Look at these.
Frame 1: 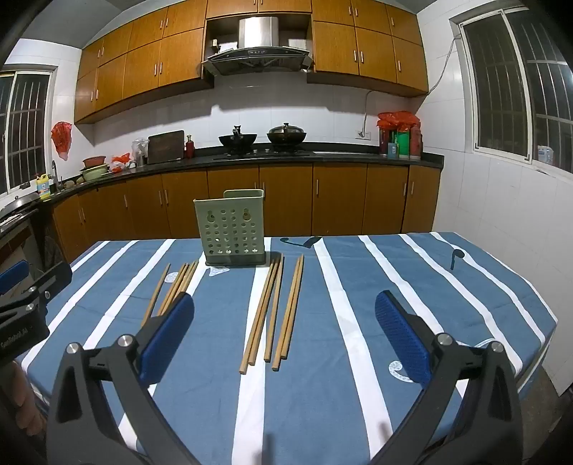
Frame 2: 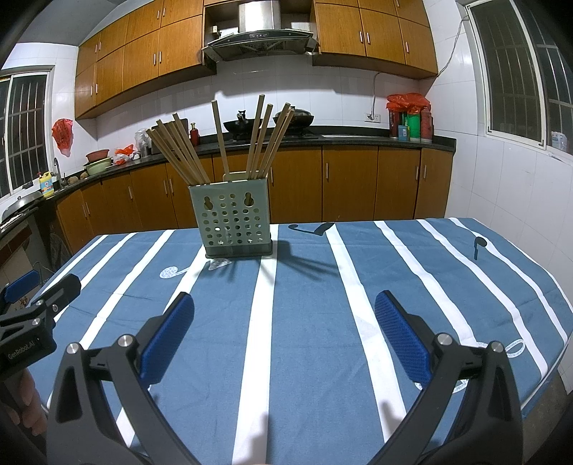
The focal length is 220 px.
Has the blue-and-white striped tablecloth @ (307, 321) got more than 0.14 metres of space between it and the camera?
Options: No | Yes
Yes
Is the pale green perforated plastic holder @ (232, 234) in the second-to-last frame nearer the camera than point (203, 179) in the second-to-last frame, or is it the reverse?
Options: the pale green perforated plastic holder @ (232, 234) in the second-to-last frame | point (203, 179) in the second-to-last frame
the pale green perforated plastic holder @ (232, 234) in the second-to-last frame
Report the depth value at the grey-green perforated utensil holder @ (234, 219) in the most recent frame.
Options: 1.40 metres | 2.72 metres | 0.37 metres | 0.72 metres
0.37 metres
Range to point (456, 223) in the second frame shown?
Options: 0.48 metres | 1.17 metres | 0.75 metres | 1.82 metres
0.48 metres
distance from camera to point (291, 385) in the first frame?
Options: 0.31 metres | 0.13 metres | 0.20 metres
0.20 metres
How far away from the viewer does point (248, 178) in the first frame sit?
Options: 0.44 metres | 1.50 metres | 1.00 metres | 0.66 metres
1.50 metres
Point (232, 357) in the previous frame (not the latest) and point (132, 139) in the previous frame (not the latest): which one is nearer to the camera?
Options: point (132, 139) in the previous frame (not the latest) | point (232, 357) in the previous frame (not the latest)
point (232, 357) in the previous frame (not the latest)
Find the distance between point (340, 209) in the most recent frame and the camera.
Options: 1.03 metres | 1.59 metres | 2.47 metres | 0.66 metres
1.59 metres
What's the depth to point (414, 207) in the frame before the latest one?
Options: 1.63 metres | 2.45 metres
1.63 metres
